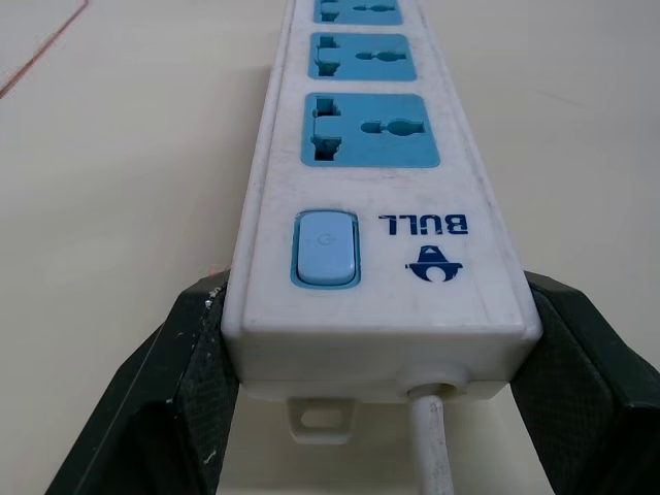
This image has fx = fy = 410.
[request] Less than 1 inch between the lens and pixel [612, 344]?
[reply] no
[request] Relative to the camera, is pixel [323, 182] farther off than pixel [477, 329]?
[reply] yes
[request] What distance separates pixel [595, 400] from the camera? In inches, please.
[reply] 2.4
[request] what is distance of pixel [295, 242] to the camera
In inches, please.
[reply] 3.2
